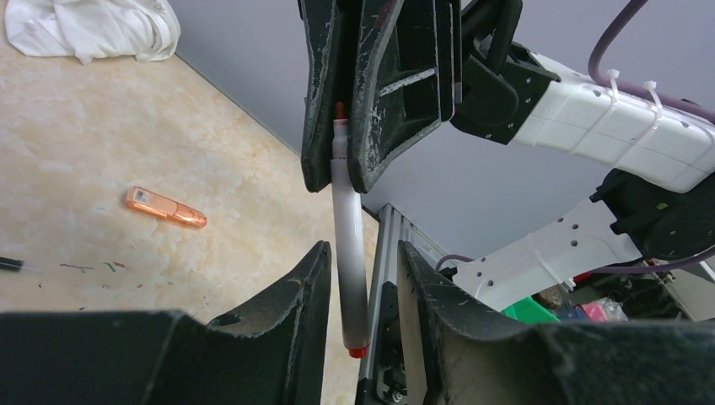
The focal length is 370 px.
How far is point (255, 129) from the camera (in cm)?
61.6
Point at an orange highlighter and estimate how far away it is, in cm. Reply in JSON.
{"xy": [145, 202], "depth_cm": 38.5}
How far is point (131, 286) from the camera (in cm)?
34.1
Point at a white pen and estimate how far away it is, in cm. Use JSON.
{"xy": [346, 197], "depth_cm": 10.9}
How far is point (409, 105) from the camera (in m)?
0.161
